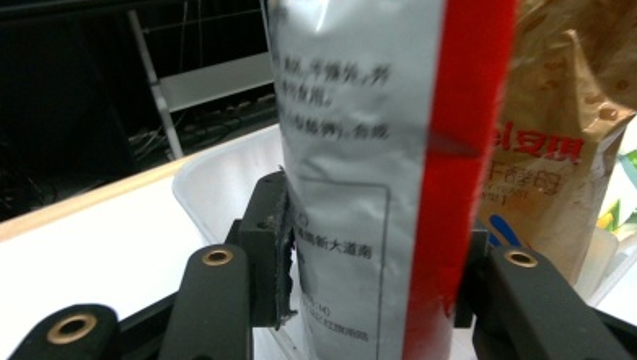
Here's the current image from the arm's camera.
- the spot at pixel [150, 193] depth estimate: 0.3 m
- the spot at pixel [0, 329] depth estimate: 0.2 m
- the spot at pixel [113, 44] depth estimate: 1.3 m
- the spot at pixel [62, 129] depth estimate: 1.3 m
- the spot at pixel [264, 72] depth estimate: 1.7 m
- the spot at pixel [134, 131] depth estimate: 1.8 m
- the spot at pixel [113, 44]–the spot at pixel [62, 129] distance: 0.4 m
